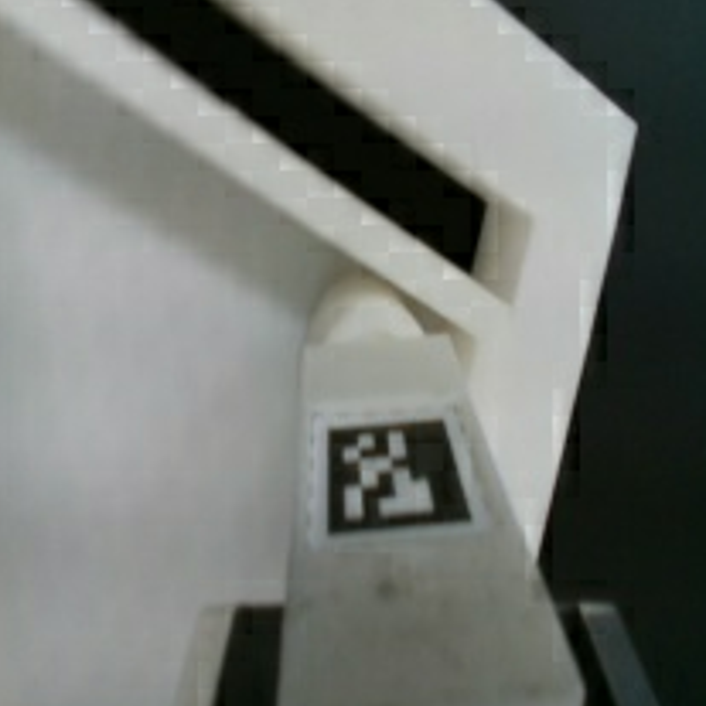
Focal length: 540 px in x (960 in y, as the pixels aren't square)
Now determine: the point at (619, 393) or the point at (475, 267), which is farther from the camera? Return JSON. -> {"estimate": "point at (619, 393)"}
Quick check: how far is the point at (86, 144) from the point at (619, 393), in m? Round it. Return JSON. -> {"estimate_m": 0.16}
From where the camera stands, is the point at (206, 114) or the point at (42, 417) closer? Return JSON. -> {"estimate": "point at (206, 114)"}
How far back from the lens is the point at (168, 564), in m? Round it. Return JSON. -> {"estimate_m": 0.15}
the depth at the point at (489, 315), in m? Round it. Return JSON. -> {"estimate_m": 0.13}
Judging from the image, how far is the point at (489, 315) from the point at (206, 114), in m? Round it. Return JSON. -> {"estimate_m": 0.07}
